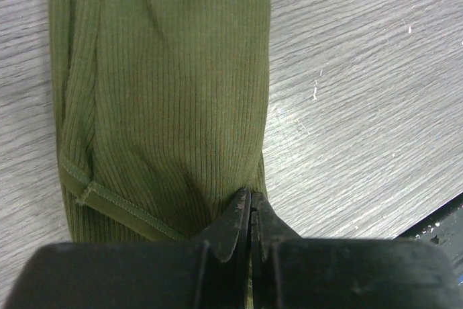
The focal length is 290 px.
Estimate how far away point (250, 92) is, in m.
0.142
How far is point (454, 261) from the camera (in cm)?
22.9
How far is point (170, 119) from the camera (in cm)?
12.9
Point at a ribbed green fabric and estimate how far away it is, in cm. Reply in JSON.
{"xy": [160, 60], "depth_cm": 12.5}
